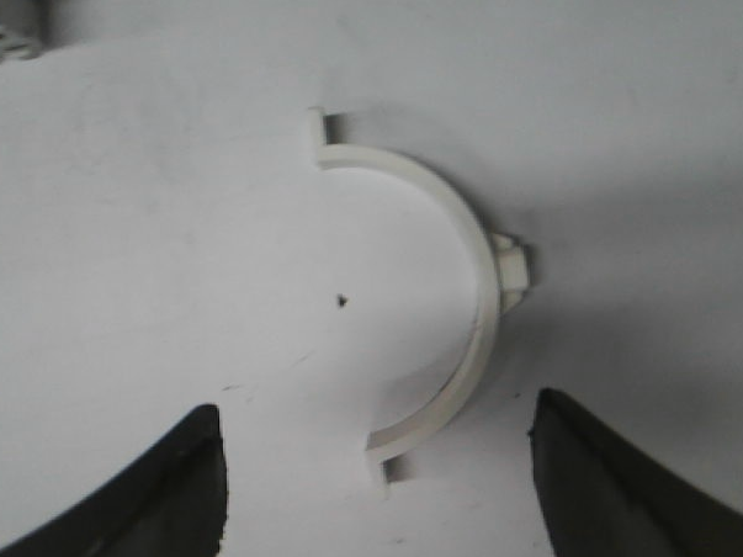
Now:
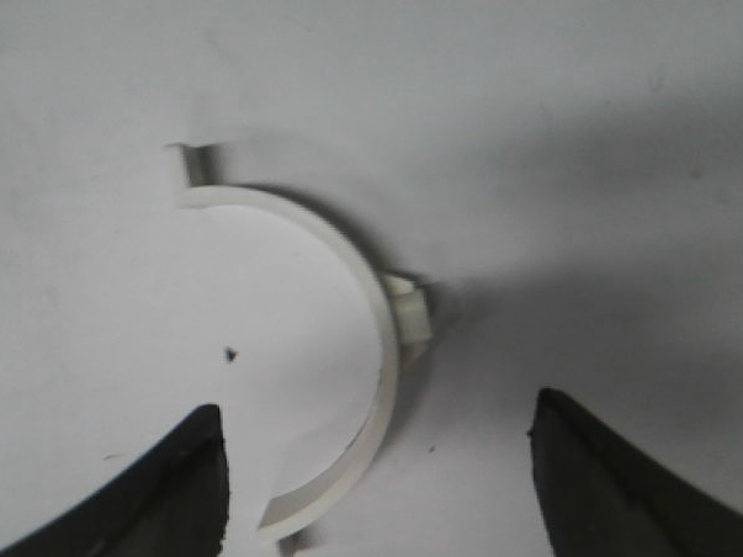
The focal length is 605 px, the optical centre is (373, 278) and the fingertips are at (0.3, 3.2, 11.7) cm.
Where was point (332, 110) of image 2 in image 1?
[447, 90]
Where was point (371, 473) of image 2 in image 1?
[464, 413]
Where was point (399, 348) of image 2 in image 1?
[500, 294]
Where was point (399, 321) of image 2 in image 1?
[501, 271]
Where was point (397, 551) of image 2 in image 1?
[483, 486]
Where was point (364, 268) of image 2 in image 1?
[473, 224]
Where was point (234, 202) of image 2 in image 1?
[359, 163]
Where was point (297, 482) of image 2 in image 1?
[396, 416]
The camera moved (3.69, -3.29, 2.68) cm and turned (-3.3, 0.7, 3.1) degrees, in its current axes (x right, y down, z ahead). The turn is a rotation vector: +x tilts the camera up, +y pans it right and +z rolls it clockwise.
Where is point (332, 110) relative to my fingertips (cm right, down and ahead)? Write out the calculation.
Match in image 1: (447, 90)
Lens distortion: small
Without the rotation = (447, 90) rotated by (3.3, -0.7, -3.1) degrees = (430, 48)
Disparity in x = 430 - 332 = 98 px
Pixels from centre = 430 - 373 = 57 px
Depth = (focal length * move right - pixels from centre * move ahead) / disparity = (605 * 3.69 - 57 * 2.68) / 98 = (2232.45 - 152.76) / 98 = 2079.69 / 98 = 21.2 cm
Right of the camera = (x - centre x) * depth / focal length = (332 - 373) * 21.2 / 605 = -1.4 cm
Down from the camera = (y - centre y) * depth / focal length = (110 - 278) * 21.2 / 605 = -5.9 cm
From the fingertips = (right, down, depth) - fingertips = (-1.4, -5.9, 21.2) - (0.3, 3.2, 11.7) = (-1.7, -9.1, 9.5) cm
Between the fingers? no
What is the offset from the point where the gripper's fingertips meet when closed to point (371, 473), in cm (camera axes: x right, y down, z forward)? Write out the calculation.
Match in image 1: (464, 413)
Lens distortion: small
Without the rotation = (464, 413) rotated by (3.3, -0.7, -3.1) degrees = (462, 372)
Disparity in y = 372 - 473 = -101 px
Pixels from centre = 372 - 278 = 94 px
Depth = (focal length * move down - pixels from centre * move ahead) / disparity = (605 * (-3.29) - 94 * 2.68) / (-101) = (-1990.45 - 251.92) / (-101) = -2242.37 / (-101) = 22.2 cm
Right of the camera = (x - centre x) * depth / focal length = (371 - 373) * 22.2 / 605 = -0.1 cm
Down from the camera = (y - centre y) * depth / focal length = (473 - 278) * 22.2 / 605 = 7.2 cm
From the fingertips = (right, down, depth) - fingertips = (-0.1, 7.2, 22.2) - (0.3, 3.2, 11.7) = (-0.4, 4.0, 10.5) cm
Between the fingers? no
